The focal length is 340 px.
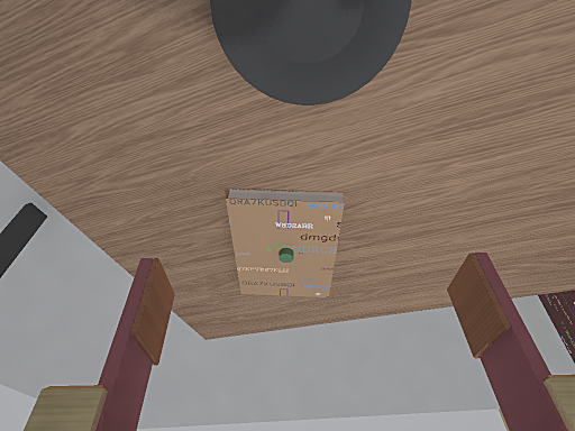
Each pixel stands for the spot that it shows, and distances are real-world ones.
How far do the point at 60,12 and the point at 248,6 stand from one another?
172 mm

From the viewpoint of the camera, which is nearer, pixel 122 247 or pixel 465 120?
pixel 465 120

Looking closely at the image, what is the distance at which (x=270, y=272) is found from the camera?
0.53 meters

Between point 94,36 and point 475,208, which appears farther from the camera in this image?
point 475,208

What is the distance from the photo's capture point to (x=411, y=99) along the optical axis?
34.9cm

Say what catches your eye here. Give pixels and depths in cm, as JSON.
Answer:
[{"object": "book", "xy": [284, 228], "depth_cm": 46.3}, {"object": "plate", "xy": [309, 44], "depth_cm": 31.3}, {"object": "cap", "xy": [285, 255], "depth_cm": 48.5}]

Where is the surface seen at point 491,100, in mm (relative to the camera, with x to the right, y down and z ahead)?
(205, -116, 346)

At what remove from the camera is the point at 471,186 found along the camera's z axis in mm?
424

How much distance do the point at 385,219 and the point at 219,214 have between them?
0.23 metres

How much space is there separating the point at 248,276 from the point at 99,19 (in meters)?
0.38

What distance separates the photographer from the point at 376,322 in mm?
2508

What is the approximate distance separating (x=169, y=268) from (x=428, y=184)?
1.384 ft

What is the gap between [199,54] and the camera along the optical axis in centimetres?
32.7

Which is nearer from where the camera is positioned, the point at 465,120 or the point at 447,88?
the point at 447,88

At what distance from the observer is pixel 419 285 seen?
0.58 meters

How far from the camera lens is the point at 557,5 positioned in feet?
0.94

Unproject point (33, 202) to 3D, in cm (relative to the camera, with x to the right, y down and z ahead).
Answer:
(-133.0, -6.8, 179.7)

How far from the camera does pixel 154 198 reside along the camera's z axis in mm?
463
